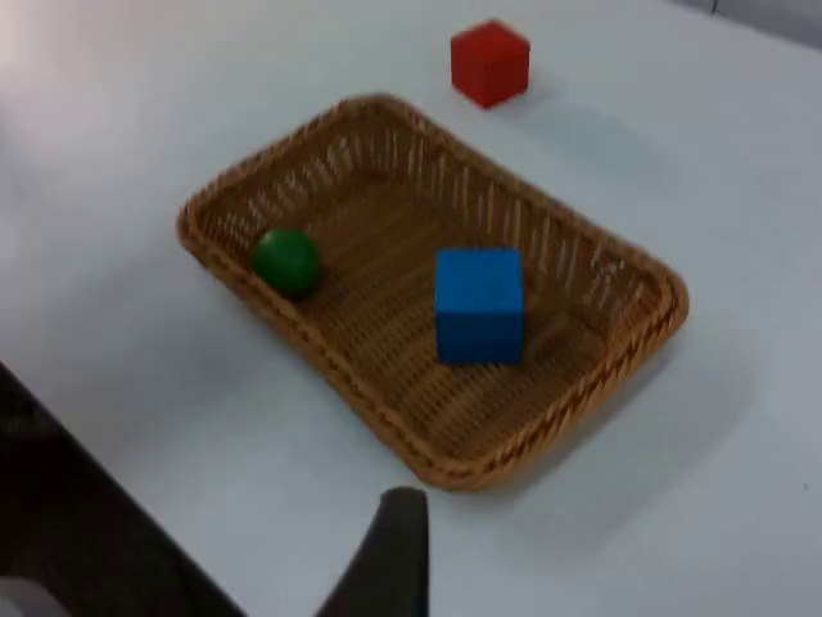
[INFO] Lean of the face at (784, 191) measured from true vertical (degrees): 90
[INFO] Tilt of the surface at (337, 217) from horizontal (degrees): 2
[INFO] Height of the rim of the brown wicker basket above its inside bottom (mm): 54
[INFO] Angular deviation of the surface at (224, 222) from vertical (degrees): 19
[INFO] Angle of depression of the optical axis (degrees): 48
